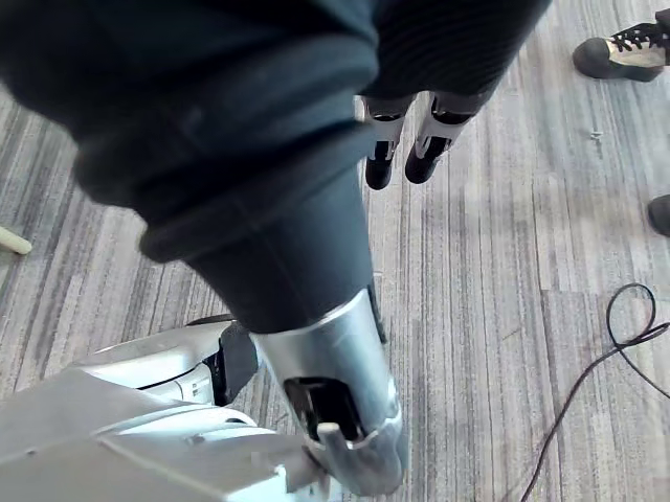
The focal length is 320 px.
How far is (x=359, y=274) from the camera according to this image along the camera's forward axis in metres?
0.085

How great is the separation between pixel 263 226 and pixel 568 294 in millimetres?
689

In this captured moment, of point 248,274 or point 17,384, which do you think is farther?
point 17,384

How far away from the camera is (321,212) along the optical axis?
0.072 m

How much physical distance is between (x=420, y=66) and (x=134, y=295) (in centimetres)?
56.8

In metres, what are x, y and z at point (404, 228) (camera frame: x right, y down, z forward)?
(0.147, -0.065, 0.592)

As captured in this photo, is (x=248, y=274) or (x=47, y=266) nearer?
(x=248, y=274)

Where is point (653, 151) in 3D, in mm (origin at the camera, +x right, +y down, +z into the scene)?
(721, -247, 682)

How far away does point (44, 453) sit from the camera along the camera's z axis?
109mm

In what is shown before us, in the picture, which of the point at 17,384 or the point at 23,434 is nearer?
the point at 23,434

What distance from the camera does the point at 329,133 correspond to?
6.8 cm

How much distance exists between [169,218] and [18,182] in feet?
2.330

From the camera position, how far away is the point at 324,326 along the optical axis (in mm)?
85

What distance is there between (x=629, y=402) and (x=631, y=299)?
0.605 ft

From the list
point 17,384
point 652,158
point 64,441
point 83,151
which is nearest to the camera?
point 83,151

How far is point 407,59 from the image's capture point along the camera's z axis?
63mm

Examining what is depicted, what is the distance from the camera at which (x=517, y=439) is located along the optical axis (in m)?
0.509

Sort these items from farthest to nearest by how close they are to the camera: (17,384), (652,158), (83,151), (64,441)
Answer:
1. (652,158)
2. (17,384)
3. (64,441)
4. (83,151)

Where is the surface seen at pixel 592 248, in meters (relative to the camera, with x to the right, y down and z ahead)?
(0.513, -0.029, 0.609)

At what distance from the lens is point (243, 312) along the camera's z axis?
0.085 metres

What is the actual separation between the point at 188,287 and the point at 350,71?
1.728 ft

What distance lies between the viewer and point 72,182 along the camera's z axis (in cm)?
55.8
